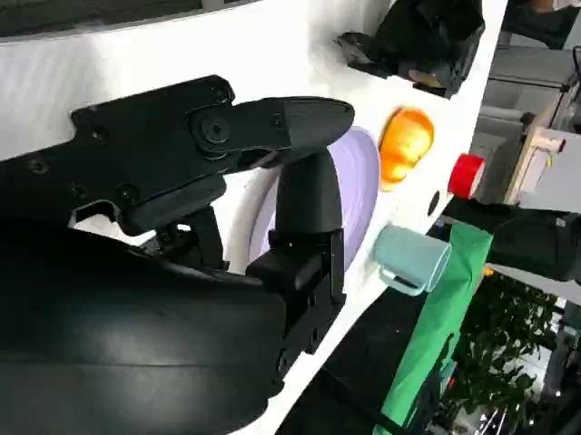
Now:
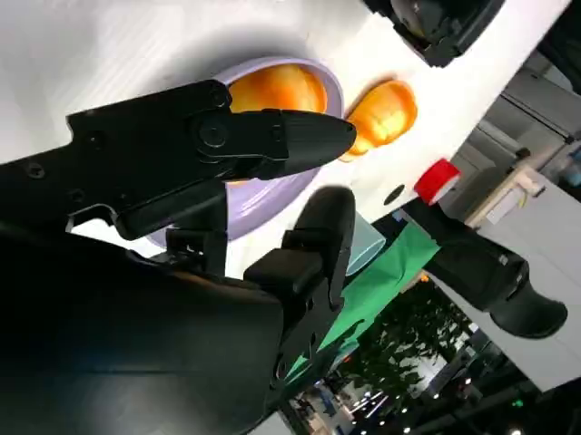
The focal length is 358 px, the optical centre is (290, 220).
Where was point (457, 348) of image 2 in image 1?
[556, 332]
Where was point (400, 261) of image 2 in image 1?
[463, 263]
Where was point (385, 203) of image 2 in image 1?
[429, 214]
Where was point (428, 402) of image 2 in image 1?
[554, 403]
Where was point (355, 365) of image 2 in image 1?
[457, 389]
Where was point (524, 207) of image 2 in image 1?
[552, 165]
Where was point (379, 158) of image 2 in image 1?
[415, 176]
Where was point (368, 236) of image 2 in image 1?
[434, 248]
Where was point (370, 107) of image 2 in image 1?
[395, 137]
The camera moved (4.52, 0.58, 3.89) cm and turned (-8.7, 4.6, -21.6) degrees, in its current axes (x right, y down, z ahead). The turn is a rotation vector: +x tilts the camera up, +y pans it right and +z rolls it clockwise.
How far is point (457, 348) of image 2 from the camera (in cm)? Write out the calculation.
Same point in image 1: (556, 332)
Lens distortion: small
Without the rotation = (556, 332) rotated by (8.7, -4.6, 21.6) degrees = (459, 347)
Disparity in x = 459 - 457 = 2 px, too small to triangulate
Depth: about 441.3 cm
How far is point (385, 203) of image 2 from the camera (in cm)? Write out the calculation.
Same point in image 1: (429, 214)
Lens distortion: small
Without the rotation = (429, 214) rotated by (8.7, -4.6, 21.6) degrees = (401, 207)
Disparity in x = 401 - 385 = 16 px
Pixels from centre = 401 - 290 = 111 px
Depth = (focal length * move right - pixels from centre * move ahead) / disparity = (358 * 4.52 - 111 * 3.89) / 16 = (1618.16 - 431.79) / 16 = 1186.37 / 16 = 74.1 cm
